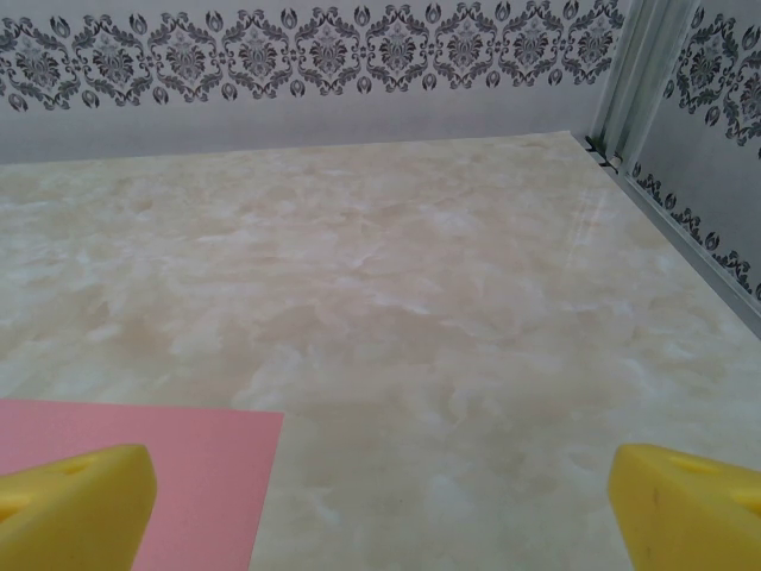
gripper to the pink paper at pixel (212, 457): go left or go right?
left

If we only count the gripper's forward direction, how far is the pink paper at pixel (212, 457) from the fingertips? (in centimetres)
8.0 cm

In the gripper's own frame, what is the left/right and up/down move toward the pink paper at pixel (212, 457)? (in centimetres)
left 7.3 cm; down 7.9 cm

